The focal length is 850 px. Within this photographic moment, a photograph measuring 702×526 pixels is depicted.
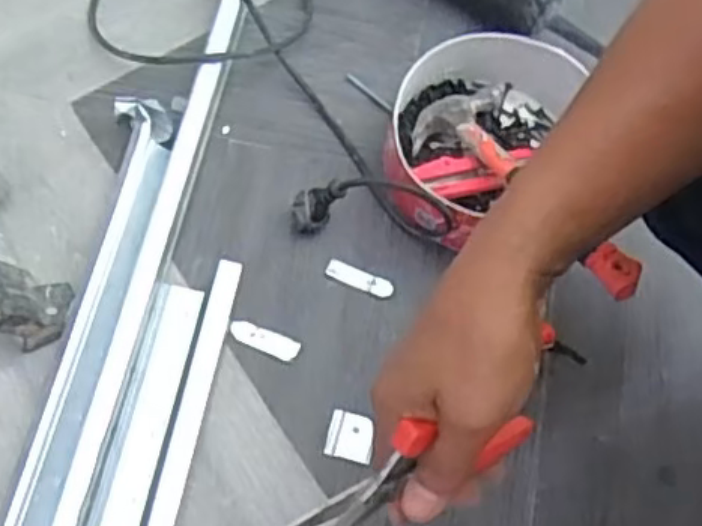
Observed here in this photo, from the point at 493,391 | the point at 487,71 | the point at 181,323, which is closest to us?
the point at 493,391

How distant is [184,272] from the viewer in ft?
2.35

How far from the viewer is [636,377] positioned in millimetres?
713

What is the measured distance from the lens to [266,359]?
0.69 metres

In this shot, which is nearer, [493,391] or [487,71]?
[493,391]

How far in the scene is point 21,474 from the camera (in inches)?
23.78

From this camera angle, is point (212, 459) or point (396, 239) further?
point (396, 239)

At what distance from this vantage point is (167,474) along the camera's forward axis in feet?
2.08

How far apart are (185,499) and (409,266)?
0.863ft

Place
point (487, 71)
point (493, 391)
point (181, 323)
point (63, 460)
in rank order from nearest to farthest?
point (493, 391) → point (63, 460) → point (181, 323) → point (487, 71)

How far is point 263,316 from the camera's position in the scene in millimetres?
702

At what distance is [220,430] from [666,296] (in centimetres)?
38.7

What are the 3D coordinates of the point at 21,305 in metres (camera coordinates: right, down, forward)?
(-0.246, 0.032, 0.619)

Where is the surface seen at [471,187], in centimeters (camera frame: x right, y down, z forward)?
(9.9, -6.3, 72.2)

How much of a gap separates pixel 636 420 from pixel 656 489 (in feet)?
0.18

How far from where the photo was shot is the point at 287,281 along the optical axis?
71.1 centimetres

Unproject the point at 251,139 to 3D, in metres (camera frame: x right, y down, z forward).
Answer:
(-0.089, -0.109, 0.752)

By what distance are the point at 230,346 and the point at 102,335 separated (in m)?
0.10

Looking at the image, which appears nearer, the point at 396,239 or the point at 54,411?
the point at 54,411

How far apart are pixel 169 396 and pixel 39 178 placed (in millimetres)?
233

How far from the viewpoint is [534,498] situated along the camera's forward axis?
666mm

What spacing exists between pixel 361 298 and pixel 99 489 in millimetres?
259

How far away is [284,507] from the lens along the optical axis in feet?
2.12
